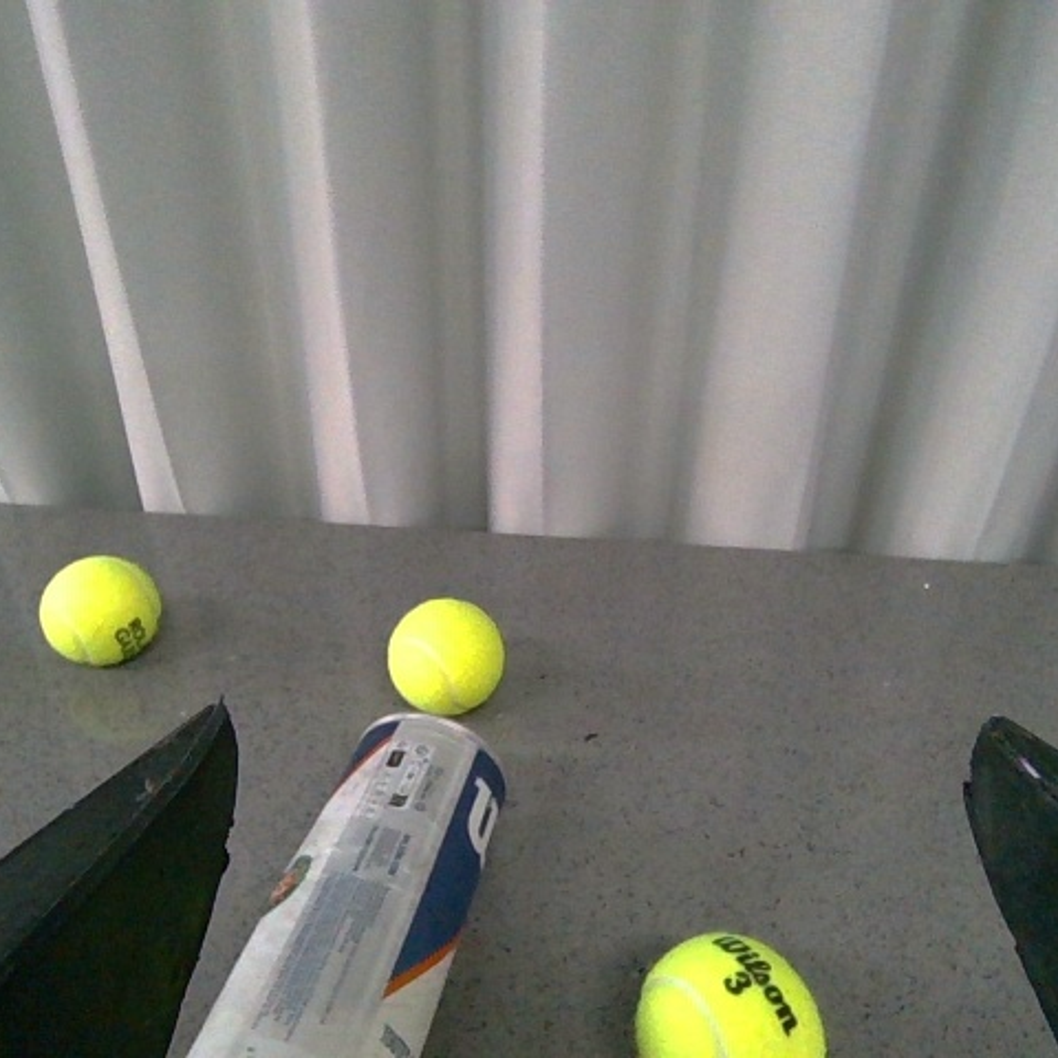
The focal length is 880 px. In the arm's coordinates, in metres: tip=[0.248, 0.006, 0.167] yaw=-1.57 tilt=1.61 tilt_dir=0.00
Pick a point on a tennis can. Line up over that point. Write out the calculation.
Tennis can: at (373, 893)
Spot straight below the gripper: below the picture
Gap right in the picture ≈ -0.066 m
Gap up in the picture ≈ 0.144 m
Picture right, in the arm's axes = (cos(yaw), sin(yaw)) = (cos(-1.57), sin(-1.57)) = (0.001, -1.000)
Picture up, in the arm's axes = (-sin(yaw), cos(yaw)) = (1.000, 0.001)
Move = gap right × picture right + gap up × picture up = -0.066 × (0.001, -1.000) + 0.144 × (1.000, 0.001) = (0.144, 0.066) m
Target = tip + move = (0.248, 0.006) + (0.144, 0.066) = (0.392, 0.072) m
Length of the move = √(0.144² + 0.066²) = 0.158 m
Lined up before moving (within 0.02 m)? 0.158 ≥ 0.02, so no
